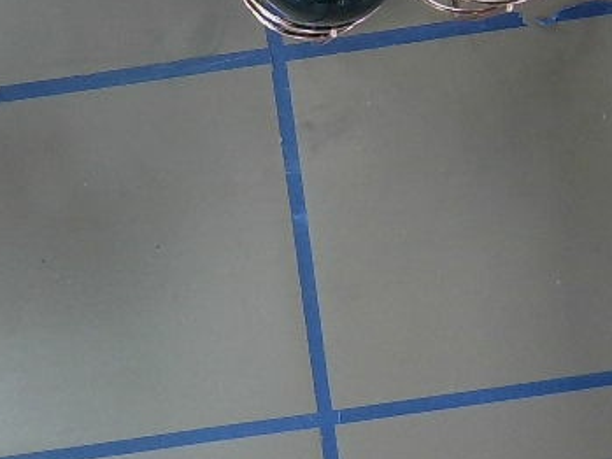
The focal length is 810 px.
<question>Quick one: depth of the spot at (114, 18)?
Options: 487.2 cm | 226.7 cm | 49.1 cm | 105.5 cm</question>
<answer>49.1 cm</answer>
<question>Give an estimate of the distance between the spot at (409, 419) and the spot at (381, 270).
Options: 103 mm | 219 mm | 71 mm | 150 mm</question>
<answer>103 mm</answer>
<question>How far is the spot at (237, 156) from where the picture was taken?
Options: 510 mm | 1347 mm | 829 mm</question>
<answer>510 mm</answer>
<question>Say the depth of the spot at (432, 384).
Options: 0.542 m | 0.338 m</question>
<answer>0.542 m</answer>
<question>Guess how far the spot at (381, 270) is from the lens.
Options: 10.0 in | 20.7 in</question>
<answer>20.7 in</answer>
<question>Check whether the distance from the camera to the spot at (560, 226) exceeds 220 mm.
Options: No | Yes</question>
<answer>Yes</answer>
